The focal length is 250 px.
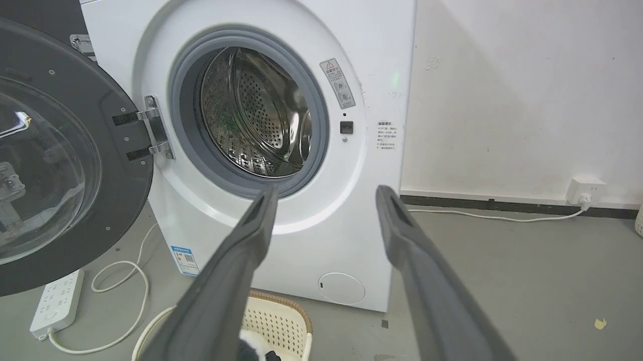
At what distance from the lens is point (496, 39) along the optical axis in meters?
0.72

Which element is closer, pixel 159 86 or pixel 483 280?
pixel 159 86

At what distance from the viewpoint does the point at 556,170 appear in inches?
33.01

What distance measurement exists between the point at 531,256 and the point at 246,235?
0.97 metres

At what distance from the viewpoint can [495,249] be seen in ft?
2.55

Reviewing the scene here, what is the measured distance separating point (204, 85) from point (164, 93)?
0.269ft

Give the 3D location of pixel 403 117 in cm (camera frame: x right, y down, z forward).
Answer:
(12.6, -9.2, 37.5)

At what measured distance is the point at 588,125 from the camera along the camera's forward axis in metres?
0.76

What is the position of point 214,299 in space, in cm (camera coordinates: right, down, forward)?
(-2.7, 3.1, 6.3)

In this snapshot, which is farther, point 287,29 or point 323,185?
point 323,185

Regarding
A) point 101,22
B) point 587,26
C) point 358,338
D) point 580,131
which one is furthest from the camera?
point 580,131

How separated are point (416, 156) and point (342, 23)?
69.0 cm

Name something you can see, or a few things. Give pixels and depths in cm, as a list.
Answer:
- door (50, 166): 39.3 cm

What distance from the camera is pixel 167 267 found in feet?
2.61

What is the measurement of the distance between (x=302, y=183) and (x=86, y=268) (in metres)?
0.89

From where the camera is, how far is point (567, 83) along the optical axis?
0.73 metres

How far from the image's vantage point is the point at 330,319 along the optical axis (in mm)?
615

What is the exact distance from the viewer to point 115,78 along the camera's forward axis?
0.48 m
